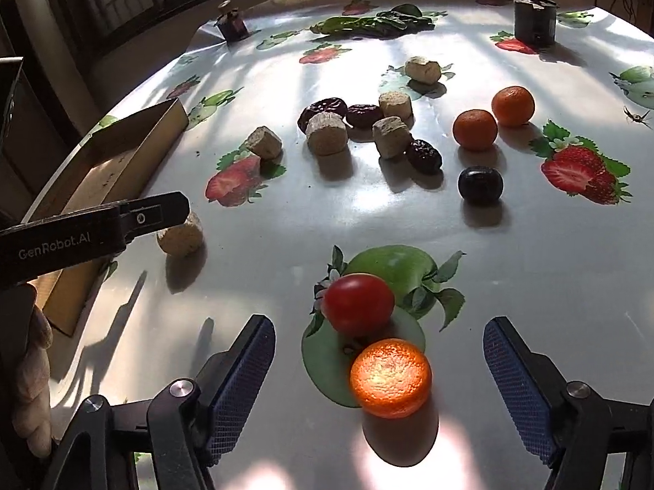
Teleop here, how wide is the red tomato at x=360, y=302 so I can set the jaws? No need to be exact.
=> 31mm
Which one's further back, the box or the red tomato at x=360, y=302?
=> The box
